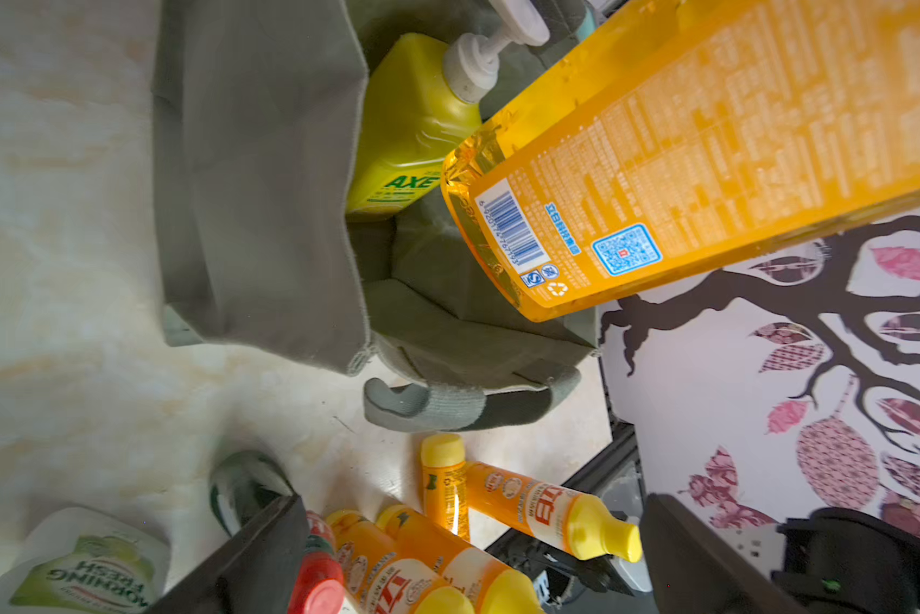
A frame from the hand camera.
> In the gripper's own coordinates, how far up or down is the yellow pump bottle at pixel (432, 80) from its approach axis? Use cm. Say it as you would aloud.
eleven centimetres up
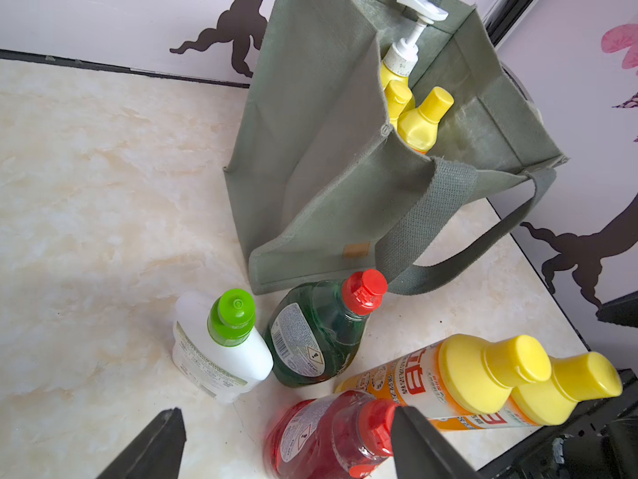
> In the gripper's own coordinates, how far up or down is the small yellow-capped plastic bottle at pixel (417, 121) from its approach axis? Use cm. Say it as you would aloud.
six centimetres up
